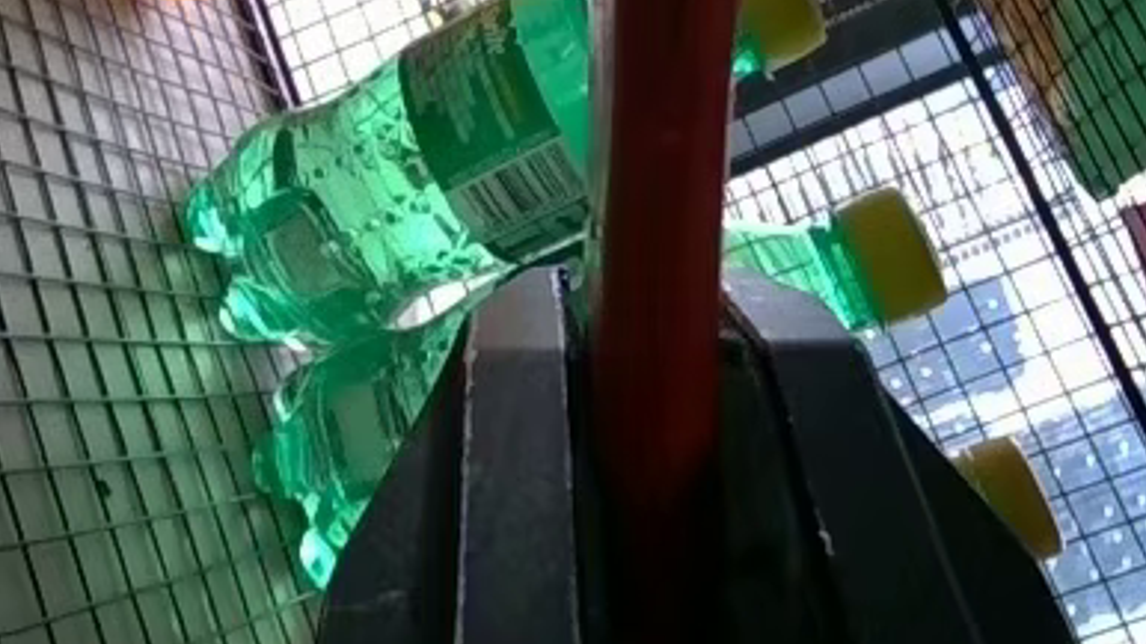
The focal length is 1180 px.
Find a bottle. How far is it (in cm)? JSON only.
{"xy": [440, 173], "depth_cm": 26.8}
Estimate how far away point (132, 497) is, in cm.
22.8
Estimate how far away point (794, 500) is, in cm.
6.5
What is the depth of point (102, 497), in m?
0.22
